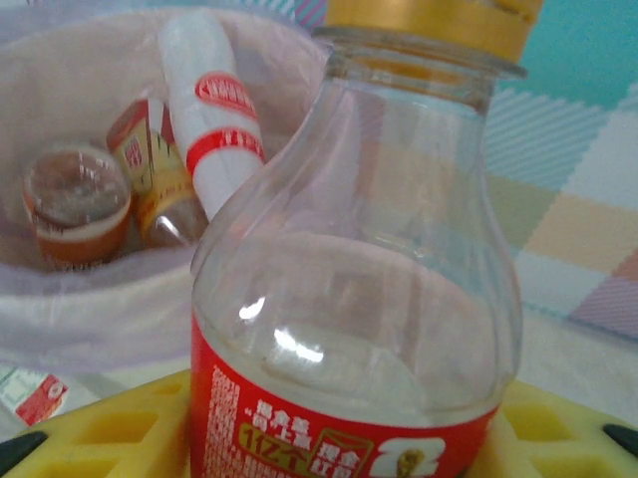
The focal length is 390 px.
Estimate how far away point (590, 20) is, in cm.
25.7
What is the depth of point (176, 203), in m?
0.237
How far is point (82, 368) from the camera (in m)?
0.206
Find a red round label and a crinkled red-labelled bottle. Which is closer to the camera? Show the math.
Red round label: pixel (217, 89), depth: about 23.4 cm
Crinkled red-labelled bottle: pixel (357, 304), depth: about 5.8 cm
Comparison: 5.8 < 23.4
Closer to the camera: crinkled red-labelled bottle
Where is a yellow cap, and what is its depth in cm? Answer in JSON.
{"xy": [494, 27], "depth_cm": 5.6}
